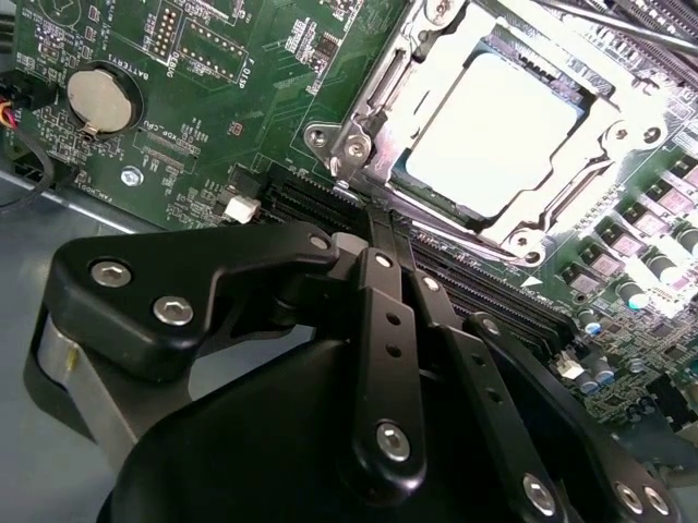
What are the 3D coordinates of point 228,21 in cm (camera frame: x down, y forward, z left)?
(-7.1, 12.7, 3.5)

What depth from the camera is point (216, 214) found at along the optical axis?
0.162m

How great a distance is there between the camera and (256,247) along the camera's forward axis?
0.096 meters

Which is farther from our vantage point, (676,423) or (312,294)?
(676,423)

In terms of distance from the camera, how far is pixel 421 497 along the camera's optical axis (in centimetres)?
6.4

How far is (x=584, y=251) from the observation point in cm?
16.6

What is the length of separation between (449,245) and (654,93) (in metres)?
0.079

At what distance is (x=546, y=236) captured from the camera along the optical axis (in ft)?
0.535

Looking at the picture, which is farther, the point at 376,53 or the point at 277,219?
the point at 277,219

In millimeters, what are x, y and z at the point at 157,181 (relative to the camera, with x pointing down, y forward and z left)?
(-28, 157, 69)

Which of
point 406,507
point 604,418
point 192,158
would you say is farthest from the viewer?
point 604,418

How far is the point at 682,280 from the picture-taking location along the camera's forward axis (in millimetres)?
169

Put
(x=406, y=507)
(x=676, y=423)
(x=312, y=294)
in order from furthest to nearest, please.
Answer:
(x=676, y=423) > (x=312, y=294) > (x=406, y=507)

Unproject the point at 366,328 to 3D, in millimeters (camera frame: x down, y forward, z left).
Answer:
(14, 85, -4)

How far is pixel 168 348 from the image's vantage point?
0.066 metres

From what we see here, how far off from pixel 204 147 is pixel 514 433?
0.128 m

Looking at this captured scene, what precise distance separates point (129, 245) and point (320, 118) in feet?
0.270

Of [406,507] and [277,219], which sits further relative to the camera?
[277,219]

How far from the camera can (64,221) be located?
0.492 ft

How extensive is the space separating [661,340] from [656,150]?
0.306ft

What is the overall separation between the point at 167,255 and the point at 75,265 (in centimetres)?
1.6

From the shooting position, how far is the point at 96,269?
7.1 cm

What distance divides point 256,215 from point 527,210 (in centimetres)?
9.4
